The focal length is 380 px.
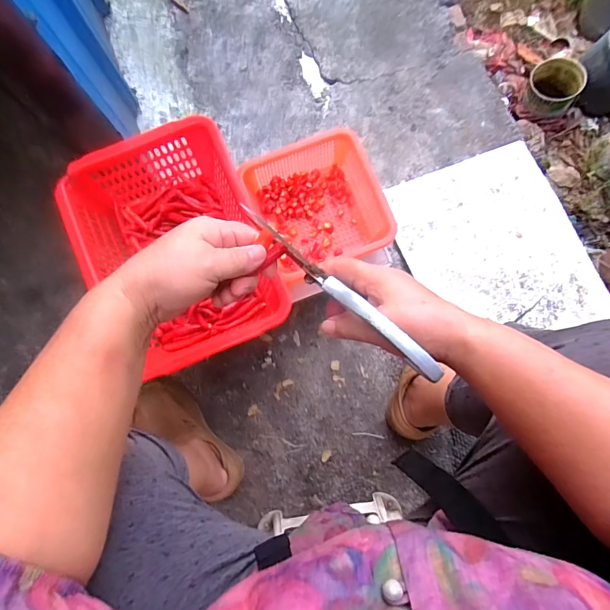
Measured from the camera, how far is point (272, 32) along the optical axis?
855 mm

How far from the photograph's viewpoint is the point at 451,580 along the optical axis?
0.649 feet

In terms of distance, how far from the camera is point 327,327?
306 millimetres

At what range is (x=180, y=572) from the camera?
0.311m

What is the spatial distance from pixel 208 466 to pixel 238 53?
863 millimetres

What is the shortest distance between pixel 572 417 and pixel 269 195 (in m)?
0.442

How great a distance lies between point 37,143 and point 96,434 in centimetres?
80.9

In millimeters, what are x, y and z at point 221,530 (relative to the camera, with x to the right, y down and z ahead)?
(-83, 224, 368)

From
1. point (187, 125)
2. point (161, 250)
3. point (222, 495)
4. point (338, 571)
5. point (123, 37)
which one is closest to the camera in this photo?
point (338, 571)

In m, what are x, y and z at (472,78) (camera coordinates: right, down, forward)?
(0.382, -0.516, 0.873)

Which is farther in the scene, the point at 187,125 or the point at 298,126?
the point at 298,126

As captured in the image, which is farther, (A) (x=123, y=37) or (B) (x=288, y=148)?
(A) (x=123, y=37)

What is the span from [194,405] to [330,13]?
3.040 feet

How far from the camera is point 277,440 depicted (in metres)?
0.709

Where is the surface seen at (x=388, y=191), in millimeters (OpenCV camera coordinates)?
(175, -238, 797)

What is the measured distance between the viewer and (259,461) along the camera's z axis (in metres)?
0.701

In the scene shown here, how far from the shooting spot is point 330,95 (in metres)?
0.842

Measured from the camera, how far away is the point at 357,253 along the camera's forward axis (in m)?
0.516

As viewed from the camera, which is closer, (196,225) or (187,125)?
(196,225)

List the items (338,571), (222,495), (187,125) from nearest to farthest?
(338,571) → (187,125) → (222,495)

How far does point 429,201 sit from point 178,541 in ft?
2.414

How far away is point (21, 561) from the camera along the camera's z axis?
0.199 metres

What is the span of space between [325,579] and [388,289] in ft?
0.608
